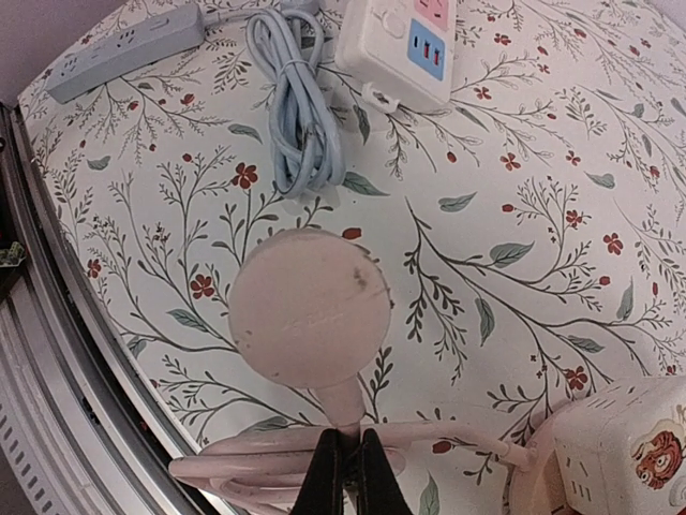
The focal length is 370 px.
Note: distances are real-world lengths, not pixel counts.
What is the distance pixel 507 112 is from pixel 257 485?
0.891 feet

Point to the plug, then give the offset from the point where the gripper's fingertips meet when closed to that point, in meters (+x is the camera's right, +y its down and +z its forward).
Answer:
(310,323), offset (-0.008, -0.039, -0.020)

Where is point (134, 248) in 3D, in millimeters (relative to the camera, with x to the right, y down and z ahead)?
(-143, -5, 221)

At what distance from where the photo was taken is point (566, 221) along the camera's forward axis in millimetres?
211

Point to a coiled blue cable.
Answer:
[300, 117]

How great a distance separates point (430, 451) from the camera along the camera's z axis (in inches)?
6.91

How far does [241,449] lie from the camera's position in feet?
0.330

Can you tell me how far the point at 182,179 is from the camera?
234 millimetres

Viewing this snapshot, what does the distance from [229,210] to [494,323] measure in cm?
17.5

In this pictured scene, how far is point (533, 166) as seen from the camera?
224mm

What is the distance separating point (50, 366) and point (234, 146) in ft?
0.692

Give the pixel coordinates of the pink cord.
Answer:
(247, 468)

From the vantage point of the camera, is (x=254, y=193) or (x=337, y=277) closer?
(x=337, y=277)

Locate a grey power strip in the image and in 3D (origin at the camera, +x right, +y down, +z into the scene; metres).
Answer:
[130, 48], at (-0.192, -0.185, 0.252)

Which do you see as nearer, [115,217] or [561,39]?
[115,217]

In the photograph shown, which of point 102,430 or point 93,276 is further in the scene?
point 93,276

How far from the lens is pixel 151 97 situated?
0.863 ft

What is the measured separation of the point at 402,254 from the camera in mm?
210

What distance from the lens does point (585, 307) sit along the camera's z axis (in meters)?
0.193

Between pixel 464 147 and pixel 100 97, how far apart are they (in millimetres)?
325

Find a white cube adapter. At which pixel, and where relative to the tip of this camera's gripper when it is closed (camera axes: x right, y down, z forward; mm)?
(626, 451), offset (104, 20, 1)

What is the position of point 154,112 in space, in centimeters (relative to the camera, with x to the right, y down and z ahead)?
(-15.6, -11.8, 25.7)
